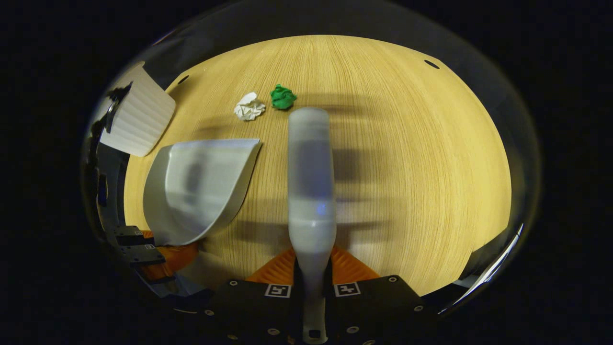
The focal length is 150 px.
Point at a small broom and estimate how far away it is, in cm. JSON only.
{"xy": [310, 191], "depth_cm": 10.1}
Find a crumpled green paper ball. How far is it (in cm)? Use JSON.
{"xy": [282, 96], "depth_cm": 17.0}
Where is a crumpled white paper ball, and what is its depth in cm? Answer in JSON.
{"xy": [249, 106], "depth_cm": 17.4}
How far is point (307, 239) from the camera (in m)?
0.098
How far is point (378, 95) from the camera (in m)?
0.184
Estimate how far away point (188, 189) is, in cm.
18.2
